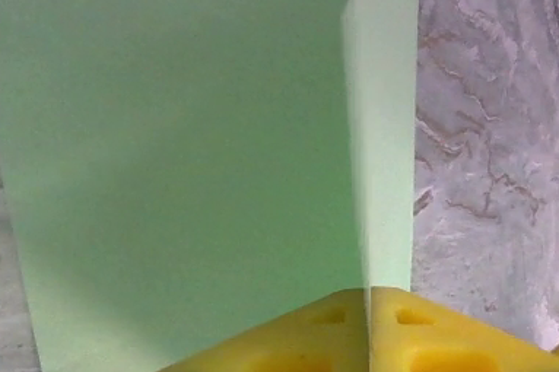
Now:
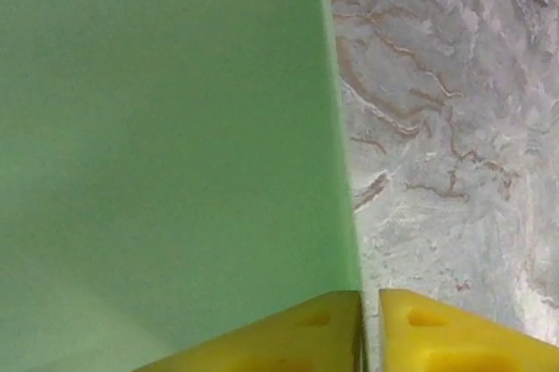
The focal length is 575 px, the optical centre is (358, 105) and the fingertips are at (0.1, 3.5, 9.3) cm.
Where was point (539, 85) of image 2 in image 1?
out of view
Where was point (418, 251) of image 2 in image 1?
[453, 268]
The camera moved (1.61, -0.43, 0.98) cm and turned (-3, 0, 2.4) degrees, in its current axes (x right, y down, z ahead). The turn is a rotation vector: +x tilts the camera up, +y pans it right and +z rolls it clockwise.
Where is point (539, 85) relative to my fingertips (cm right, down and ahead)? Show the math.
Same point in image 1: out of view, so can't triangulate
Depth by eye ≈ 25.9 cm
Right of the camera = (x - centre x) * depth / focal length = (539 - 358) * 25.9 / 575 = 8.2 cm
Down from the camera = (y - centre y) * depth / focal length = (85 - 105) * 25.9 / 575 = -0.9 cm
Offset = (right, down, depth) - fingertips = (8.2, -0.9, 25.9) - (0.1, 3.5, 9.3) = (8.1, -4.4, 16.6) cm
Between the fingers? no
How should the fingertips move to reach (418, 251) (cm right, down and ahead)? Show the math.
Same point in image 1: (453, 268)
Lens distortion: small
Corrected for the turn = (453, 268) rotated by (3, 0, -2.4) degrees = (458, 232)
Parallax in x = 458 - 418 = 40 px
Pixels from centre = 458 - 358 = 100 px
Depth = (focal length * move right - pixels from centre * move ahead) / parallax = (575 * 1.61 - 100 * 0.98) / 40 = (925.75 - 98) / 40 = 827.75 / 40 = 20.7 cm
Right of the camera = (x - centre x) * depth / focal length = (418 - 358) * 20.7 / 575 = 2.2 cm
Down from the camera = (y - centre y) * depth / focal length = (251 - 105) * 20.7 / 575 = 5.3 cm
Offset = (right, down, depth) - fingertips = (2.2, 5.3, 20.7) - (0.1, 3.5, 9.3) = (2.1, 1.8, 11.4) cm
Between the fingers? no
